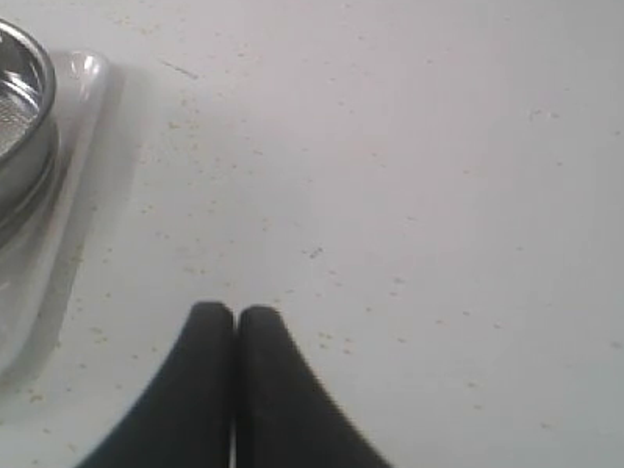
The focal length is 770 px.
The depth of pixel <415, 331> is 33.9 cm.
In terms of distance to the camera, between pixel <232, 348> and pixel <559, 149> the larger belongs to pixel <559, 149>.
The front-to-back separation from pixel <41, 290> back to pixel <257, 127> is 9.9 cm.
